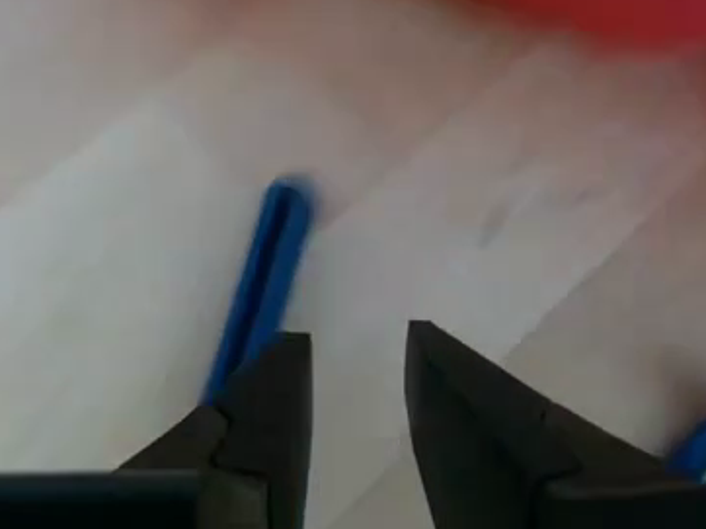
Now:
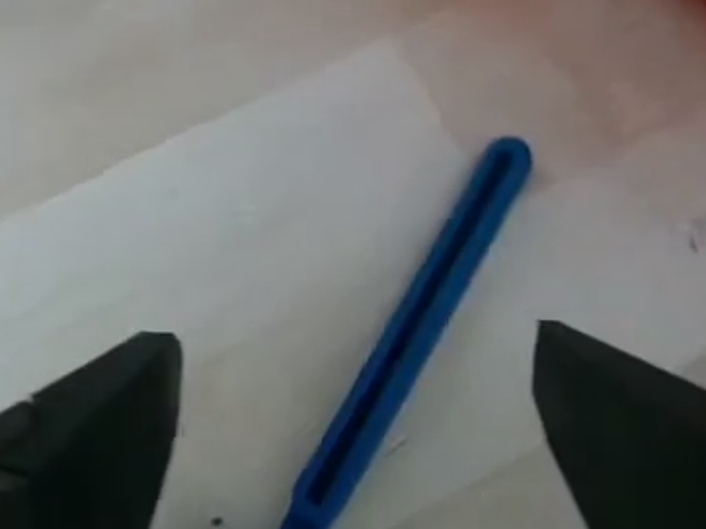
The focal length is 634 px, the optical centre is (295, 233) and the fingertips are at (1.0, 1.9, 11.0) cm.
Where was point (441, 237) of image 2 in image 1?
[241, 285]
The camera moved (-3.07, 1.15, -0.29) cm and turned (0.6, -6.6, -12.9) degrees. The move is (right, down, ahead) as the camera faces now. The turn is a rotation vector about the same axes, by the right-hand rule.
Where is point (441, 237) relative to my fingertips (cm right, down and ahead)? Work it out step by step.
Match in image 1: (241, 285)
Lens distortion: small
With the camera's turn undone = (241, 285) rotated by (-0.6, 6.6, 12.9) degrees = (303, 286)
Shift in x = 303 - 441 = -138 px
Pixels from centre = 303 - 295 = 8 px
Depth = (focal length × move right - pixels from centre × move ahead) / shift = (634 × (-3.07) - 8 × (-0.29)) / (-138) = (-1946.38 - (-2.32)) / (-138) = -1944.06 / (-138) = 14.1 cm
Right of the camera = (x - centre x) × depth / focal length = (441 - 295) × 14.1 / 634 = 3.2 cm
Down from the camera = (y - centre y) × depth / focal length = (237 - 233) × 14.1 / 634 = 0.1 cm
From the fingertips = (right, down, depth) - fingertips = (3.2, 0.1, 14.1) - (1.0, 1.9, 11.0) = (2.2, -1.8, 3.1) cm
If I closed now, would that point be between the fingertips? no
